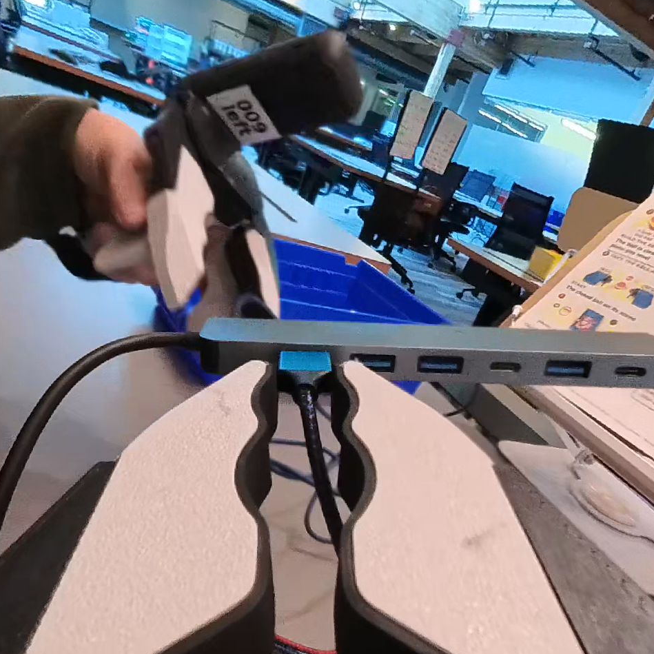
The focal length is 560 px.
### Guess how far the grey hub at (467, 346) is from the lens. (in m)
around 0.154 meters

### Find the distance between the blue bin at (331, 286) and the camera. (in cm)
around 77.0 centimeters

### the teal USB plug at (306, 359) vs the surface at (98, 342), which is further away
the surface at (98, 342)

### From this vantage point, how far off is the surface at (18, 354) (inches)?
around 17.6 inches

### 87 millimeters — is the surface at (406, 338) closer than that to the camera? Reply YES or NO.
NO

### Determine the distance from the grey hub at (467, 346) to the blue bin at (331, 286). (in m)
around 0.619 meters

